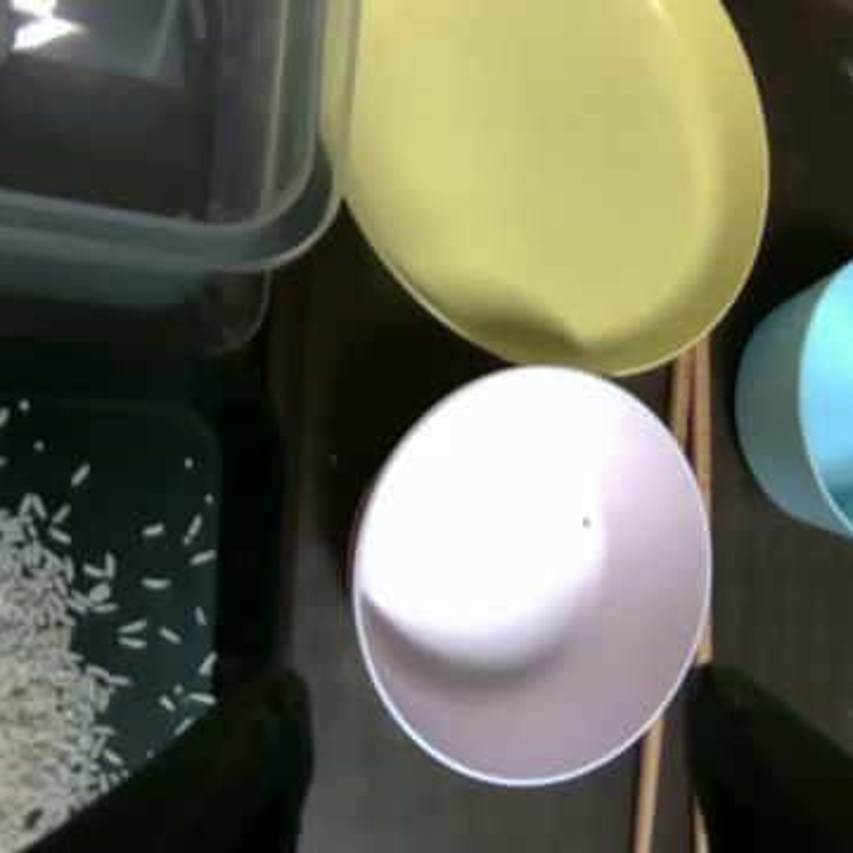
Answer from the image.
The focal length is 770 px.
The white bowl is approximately 114 mm in width.
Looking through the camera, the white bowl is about 273 mm away.
